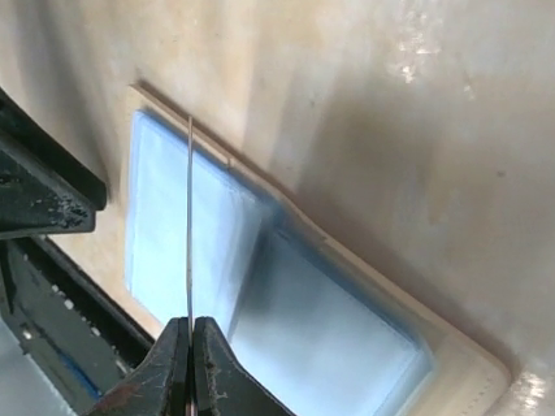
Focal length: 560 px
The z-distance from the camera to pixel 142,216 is 22.4 centimetres.
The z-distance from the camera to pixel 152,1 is 19.2 centimetres.
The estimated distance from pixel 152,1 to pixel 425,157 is 11.1 centimetres.
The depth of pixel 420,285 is 15.0 centimetres.
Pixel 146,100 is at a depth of 21.2 centimetres.
